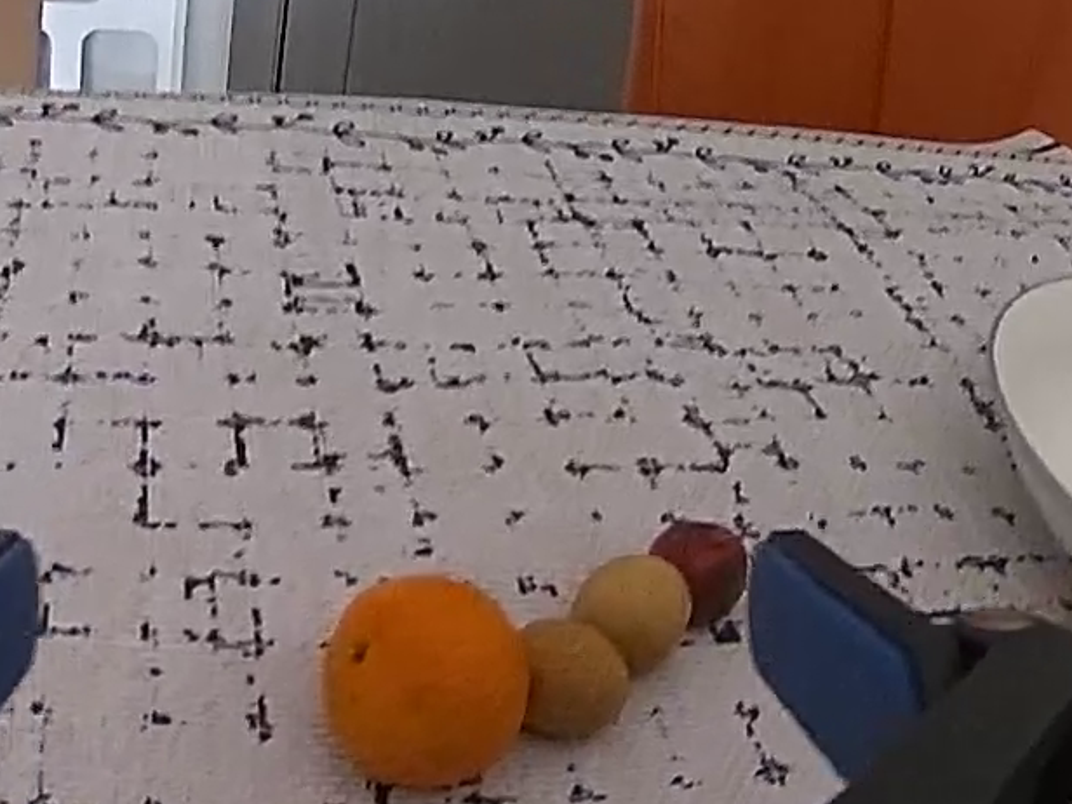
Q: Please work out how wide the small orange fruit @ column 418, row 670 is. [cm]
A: Edge to edge, the small orange fruit @ column 418, row 670 spans 4.0cm.
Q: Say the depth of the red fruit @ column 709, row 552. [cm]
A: The distance between the lens and the red fruit @ column 709, row 552 is 29.6cm.
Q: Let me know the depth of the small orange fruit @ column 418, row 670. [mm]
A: Seen from the camera, the small orange fruit @ column 418, row 670 lies at a depth of 235mm.
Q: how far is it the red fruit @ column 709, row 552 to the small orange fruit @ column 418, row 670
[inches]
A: Measured in 3D, the distance from the red fruit @ column 709, row 552 to the small orange fruit @ column 418, row 670 is 3.7in.
